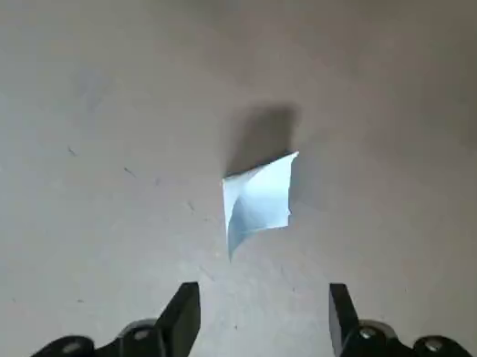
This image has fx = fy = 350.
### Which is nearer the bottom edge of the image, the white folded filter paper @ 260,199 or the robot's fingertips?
the robot's fingertips

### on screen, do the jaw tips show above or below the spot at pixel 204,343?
above

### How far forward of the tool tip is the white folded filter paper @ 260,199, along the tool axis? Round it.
~3 inches

